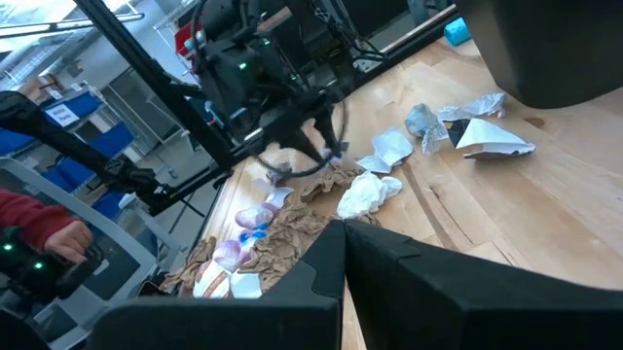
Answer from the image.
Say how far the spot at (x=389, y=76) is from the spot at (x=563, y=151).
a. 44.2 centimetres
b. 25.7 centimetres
a.

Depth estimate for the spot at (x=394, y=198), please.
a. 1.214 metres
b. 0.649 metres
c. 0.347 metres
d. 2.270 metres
c.

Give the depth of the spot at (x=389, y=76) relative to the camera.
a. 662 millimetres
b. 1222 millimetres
a.

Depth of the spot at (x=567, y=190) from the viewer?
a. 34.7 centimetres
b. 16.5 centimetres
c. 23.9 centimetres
c.

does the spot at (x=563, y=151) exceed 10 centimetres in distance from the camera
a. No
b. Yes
b.

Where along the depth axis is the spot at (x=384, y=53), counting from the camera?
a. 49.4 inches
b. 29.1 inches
b.

